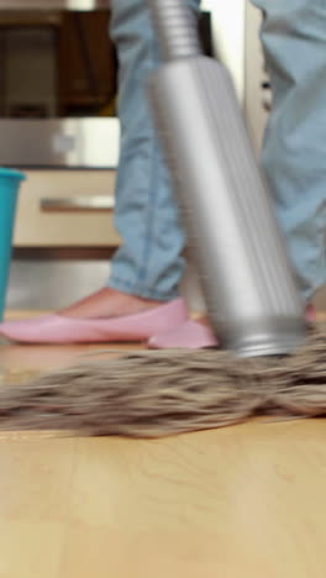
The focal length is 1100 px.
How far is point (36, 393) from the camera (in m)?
1.154
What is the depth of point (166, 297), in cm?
178.0
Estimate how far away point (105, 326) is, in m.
1.698
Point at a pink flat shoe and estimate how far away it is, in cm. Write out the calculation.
Position in the image: (198, 335)
Opposite edges: (148, 343), (315, 314)
Size in pixels = √((315 − 148)² + (343 − 314)²) = 169 px
Physical size ≈ 22.5 cm
Depth = focal length × physical size ÷ size in pixels = 1100 × 22.5 ÷ 169 = 146.4 cm
